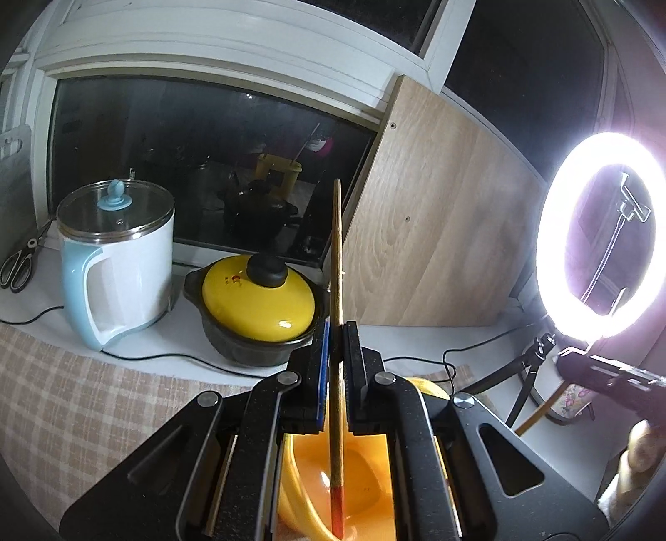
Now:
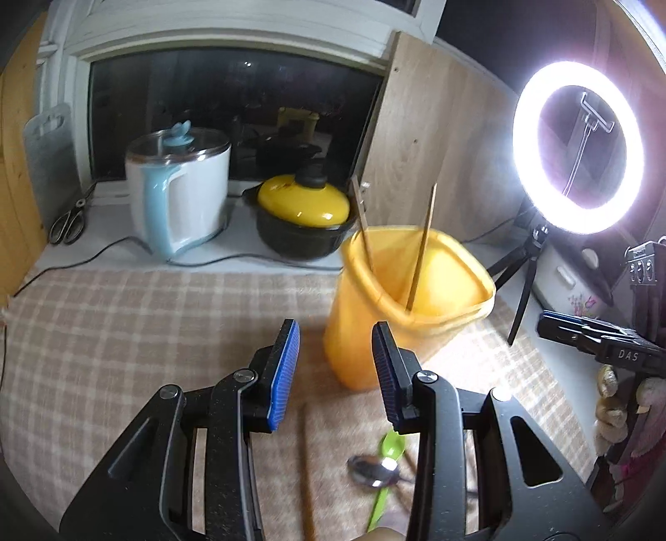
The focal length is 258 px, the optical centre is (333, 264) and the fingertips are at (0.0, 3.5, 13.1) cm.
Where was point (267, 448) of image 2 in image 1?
out of view
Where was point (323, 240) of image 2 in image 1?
[276, 354]
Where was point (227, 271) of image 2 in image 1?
[163, 375]
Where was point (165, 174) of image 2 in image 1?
[85, 257]
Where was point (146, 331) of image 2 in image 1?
[76, 431]
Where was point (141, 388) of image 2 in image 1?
[76, 492]
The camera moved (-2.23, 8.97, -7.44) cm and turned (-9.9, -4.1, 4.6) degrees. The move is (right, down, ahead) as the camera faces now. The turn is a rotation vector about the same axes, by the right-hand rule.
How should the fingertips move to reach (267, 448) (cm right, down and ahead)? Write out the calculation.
In image 1: out of view, so can't triangulate
Depth by eye ≈ 18.4 cm
Right of the camera ≈ -6.0 cm
Down from the camera ≈ 16.7 cm
Offset = (right, down, depth) - fingertips = (-6.0, 16.7, 18.4) - (0.0, 3.5, 13.1) = (-6.0, 13.2, 5.3) cm
Is that point where the fingertips would close? no
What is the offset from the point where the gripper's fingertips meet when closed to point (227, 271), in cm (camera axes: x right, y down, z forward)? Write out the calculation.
In image 1: (163, 375)
Lens distortion: too large to triangulate
Depth by eye ≈ 33.9 cm
Right of the camera ≈ -14.9 cm
Down from the camera ≈ 0.9 cm
Offset = (right, down, depth) - fingertips = (-14.9, 0.9, 33.9) - (0.0, 3.5, 13.1) = (-14.9, -2.6, 20.8) cm
Is that point where the fingertips would close? no
